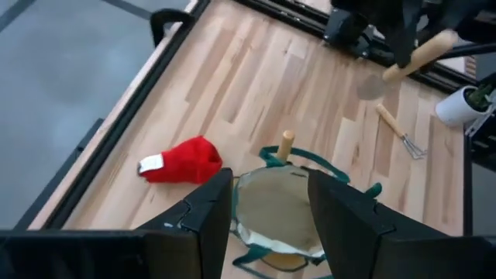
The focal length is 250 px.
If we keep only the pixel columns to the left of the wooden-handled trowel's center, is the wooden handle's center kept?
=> yes
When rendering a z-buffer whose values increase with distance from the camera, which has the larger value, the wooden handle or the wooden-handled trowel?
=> the wooden handle
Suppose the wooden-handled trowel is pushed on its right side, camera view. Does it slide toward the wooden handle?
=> yes
